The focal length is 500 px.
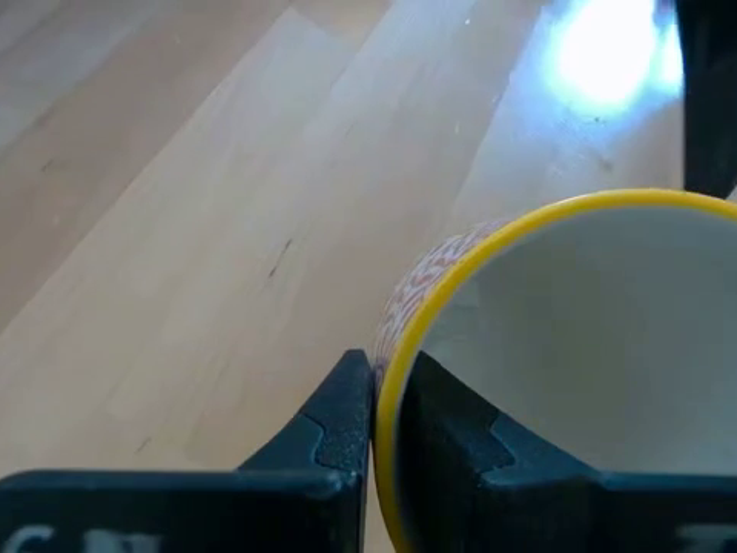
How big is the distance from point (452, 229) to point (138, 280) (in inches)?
6.56

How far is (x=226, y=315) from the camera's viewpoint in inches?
8.48

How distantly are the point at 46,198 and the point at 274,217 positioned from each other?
0.323ft

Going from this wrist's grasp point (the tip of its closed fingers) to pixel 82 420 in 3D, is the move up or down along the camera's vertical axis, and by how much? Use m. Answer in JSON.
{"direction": "down", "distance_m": 0.034}

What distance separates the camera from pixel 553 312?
0.398 ft

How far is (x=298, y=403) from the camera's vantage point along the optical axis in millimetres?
216

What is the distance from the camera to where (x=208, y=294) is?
0.215 metres

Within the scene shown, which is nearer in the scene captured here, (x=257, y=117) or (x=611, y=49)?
(x=257, y=117)

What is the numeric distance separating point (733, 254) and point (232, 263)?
7.16 inches

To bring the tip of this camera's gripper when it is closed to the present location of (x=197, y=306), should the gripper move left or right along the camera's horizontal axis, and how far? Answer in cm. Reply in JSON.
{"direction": "left", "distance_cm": 7.7}

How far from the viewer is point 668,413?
120 mm

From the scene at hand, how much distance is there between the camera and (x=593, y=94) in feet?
1.263

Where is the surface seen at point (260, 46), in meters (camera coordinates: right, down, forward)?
(-0.060, -0.127, 0.272)

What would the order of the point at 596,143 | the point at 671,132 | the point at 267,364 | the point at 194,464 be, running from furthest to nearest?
1. the point at 671,132
2. the point at 596,143
3. the point at 267,364
4. the point at 194,464

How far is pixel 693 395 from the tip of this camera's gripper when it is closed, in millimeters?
72

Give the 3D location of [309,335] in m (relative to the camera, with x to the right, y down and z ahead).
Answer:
(-0.028, 0.027, 0.228)

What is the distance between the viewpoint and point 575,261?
0.375 ft

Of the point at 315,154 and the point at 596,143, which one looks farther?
the point at 596,143

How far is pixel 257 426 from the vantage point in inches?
8.08

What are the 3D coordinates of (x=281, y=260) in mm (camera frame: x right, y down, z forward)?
(-42, -8, 235)

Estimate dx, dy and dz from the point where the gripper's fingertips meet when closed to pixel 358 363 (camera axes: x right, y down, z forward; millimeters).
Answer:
(-5, -4, -14)

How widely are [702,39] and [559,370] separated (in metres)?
0.101

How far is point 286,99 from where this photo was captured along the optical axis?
0.267 metres

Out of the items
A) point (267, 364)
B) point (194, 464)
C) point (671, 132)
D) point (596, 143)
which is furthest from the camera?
point (671, 132)

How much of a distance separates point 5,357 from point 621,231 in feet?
0.668

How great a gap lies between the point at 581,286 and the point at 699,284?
22 mm
